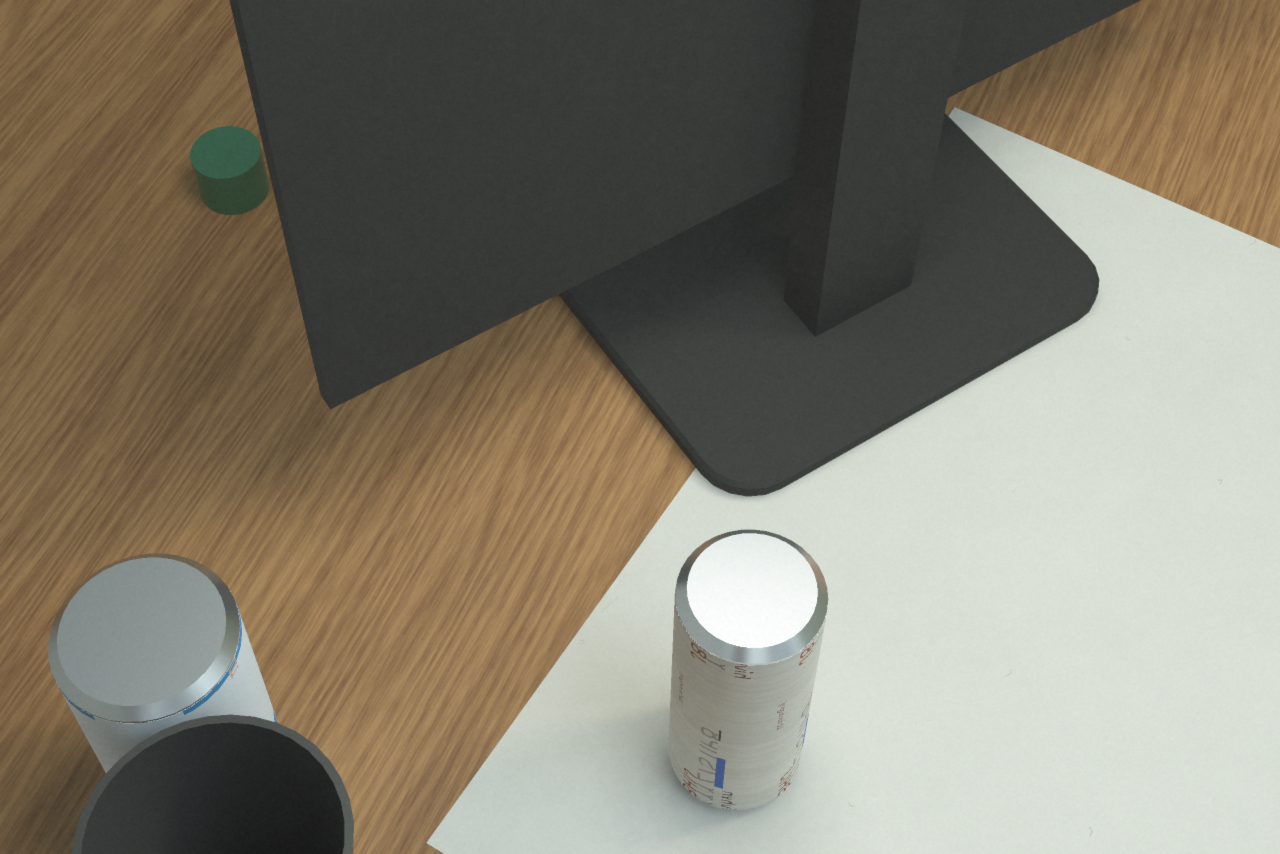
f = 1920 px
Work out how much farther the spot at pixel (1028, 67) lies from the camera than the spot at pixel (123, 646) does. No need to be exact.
33 cm
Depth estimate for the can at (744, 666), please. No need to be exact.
65 cm
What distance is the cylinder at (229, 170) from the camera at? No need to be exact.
91 cm
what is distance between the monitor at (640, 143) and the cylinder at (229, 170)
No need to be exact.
26 cm
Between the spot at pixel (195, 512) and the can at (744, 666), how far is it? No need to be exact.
30 cm
